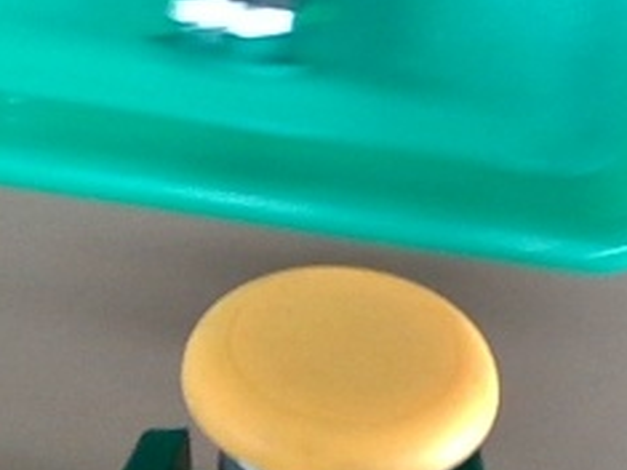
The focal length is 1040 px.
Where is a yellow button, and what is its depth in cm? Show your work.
Location: (342, 383)
Edges: (182, 383), (497, 383)
Size in pixels = 497 − 182 = 315 px
True size ≈ 4.3 cm
Depth = focal length × true size / size in pixels = 1040 × 4.3 / 315 = 14.2 cm
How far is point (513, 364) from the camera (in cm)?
30.6
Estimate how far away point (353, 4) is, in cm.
28.6
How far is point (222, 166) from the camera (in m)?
0.284
